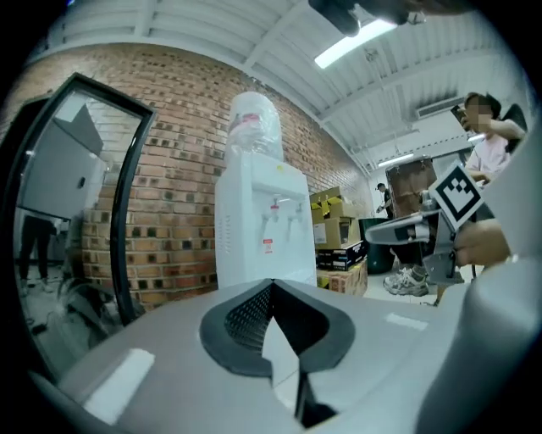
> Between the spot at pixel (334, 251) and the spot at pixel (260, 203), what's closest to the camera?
the spot at pixel (260, 203)
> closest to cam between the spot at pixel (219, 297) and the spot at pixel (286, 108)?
the spot at pixel (219, 297)
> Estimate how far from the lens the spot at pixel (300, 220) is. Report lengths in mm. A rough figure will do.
420 millimeters
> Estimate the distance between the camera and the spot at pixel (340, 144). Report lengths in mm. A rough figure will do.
2609 millimeters
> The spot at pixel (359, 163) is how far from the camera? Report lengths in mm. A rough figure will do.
3539 millimeters
